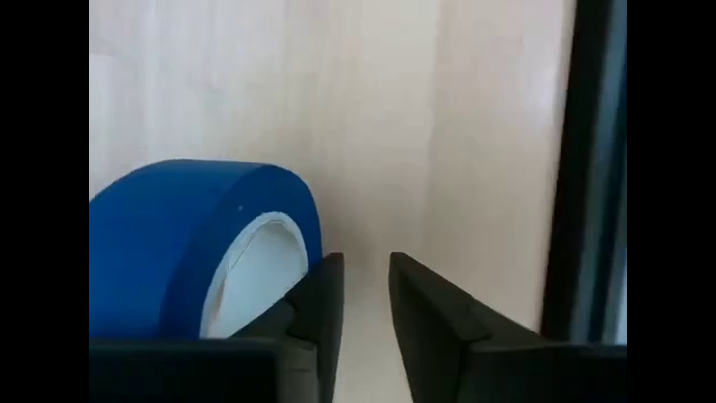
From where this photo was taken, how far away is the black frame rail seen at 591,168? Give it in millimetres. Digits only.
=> 133
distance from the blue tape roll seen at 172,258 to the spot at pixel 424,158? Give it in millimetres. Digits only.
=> 84
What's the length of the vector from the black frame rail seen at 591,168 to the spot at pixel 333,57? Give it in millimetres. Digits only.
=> 97
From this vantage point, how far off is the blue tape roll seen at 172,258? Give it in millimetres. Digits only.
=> 63
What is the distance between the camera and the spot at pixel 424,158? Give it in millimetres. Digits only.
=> 122
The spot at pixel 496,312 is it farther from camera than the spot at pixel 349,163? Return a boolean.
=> false
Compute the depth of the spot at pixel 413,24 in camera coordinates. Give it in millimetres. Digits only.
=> 116
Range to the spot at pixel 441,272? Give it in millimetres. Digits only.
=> 128
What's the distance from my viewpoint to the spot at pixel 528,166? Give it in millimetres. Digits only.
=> 131
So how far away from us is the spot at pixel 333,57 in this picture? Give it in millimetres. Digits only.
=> 112
